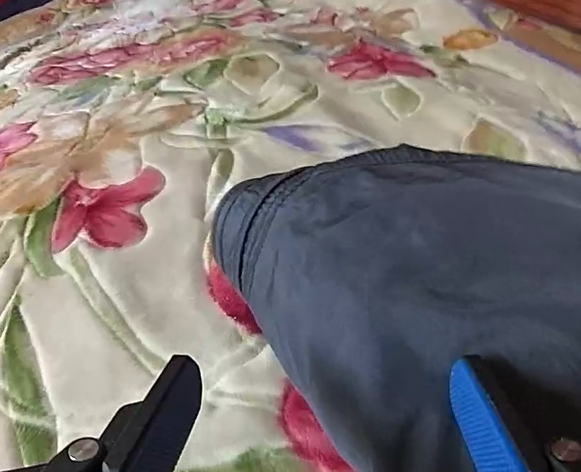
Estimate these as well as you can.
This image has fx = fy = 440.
From where the picture was taken, pixel (198, 140) is about 37.3 cm away.
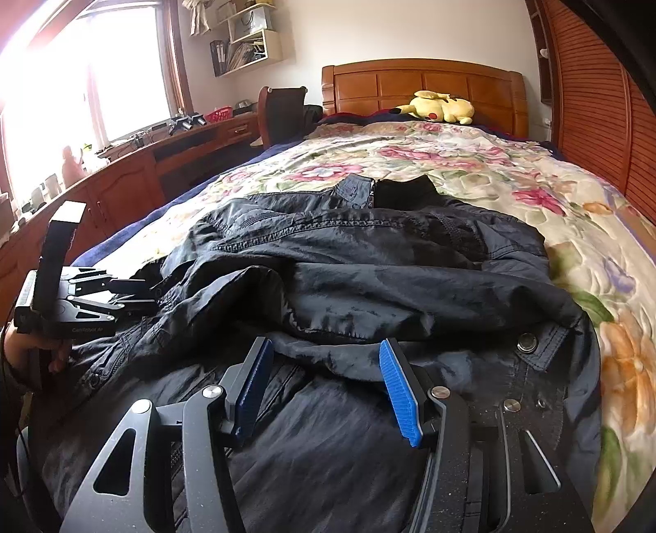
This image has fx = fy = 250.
From where the picture was taken, pixel (442, 172) is about 52.3 cm away.
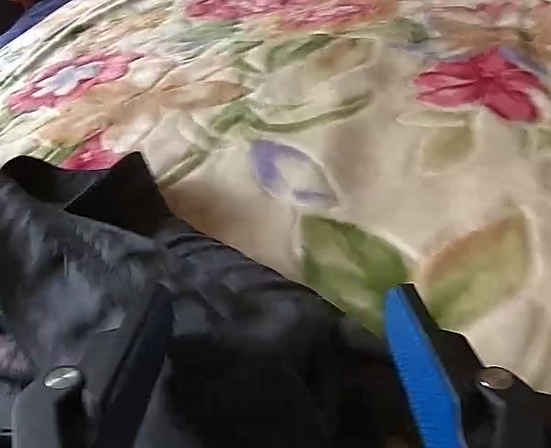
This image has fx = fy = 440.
From where the picture was taken, pixel (330, 170) is about 32.4 cm away.
